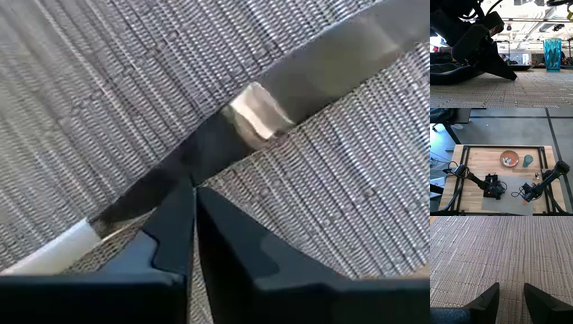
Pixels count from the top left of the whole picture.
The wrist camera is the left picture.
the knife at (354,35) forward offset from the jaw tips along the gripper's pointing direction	1.5 cm
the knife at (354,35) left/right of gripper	right
